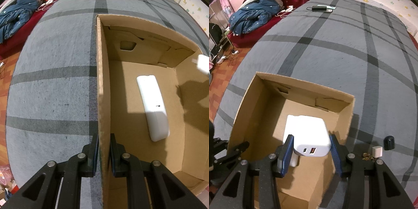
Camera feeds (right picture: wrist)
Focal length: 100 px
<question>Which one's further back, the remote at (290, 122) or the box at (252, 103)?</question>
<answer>It's the remote.</answer>
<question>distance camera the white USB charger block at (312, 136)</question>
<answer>The camera is 10.7 centimeters from the white USB charger block at (312, 136).</answer>
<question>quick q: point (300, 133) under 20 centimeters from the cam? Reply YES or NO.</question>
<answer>YES</answer>
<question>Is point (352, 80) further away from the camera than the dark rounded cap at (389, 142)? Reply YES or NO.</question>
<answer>YES</answer>
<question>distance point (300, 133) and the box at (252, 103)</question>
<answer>Close to 15.8 centimeters.</answer>
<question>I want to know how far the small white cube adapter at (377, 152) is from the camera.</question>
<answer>It's 21.8 centimeters away.</answer>
